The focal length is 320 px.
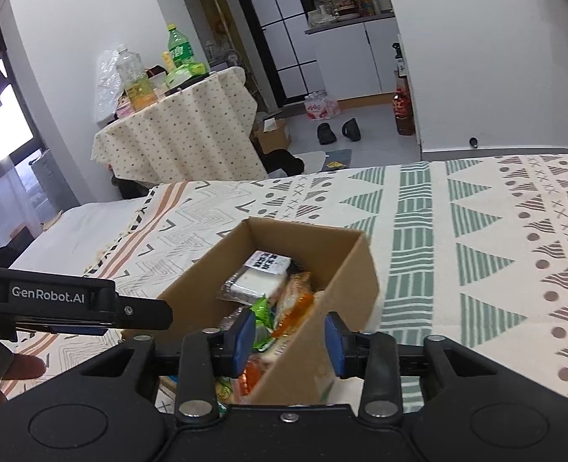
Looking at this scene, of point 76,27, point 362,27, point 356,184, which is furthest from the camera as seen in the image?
point 362,27

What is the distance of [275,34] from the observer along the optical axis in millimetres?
2827

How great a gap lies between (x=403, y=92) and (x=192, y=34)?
51.56 inches

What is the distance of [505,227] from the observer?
0.34 m

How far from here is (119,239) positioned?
0.71 metres

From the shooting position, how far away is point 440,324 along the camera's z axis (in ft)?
0.89

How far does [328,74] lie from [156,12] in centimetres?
157.3

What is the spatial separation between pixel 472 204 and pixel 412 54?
3.594 ft

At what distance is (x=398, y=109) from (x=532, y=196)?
1526 mm

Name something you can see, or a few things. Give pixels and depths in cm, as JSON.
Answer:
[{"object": "box", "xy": [348, 267], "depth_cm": 25.1}, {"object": "dotted cloth", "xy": [179, 136], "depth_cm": 87.6}]

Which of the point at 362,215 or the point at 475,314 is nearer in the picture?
the point at 475,314

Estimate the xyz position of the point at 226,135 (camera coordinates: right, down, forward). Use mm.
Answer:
(-182, -303, 966)

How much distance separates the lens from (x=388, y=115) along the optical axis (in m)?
2.14

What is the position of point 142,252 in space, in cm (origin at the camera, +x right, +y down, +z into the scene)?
(-30.8, 4.5, 63.7)

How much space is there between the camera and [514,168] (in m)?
0.42

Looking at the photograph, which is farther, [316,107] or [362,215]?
[316,107]

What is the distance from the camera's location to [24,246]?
2021mm

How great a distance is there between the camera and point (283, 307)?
27.4 centimetres
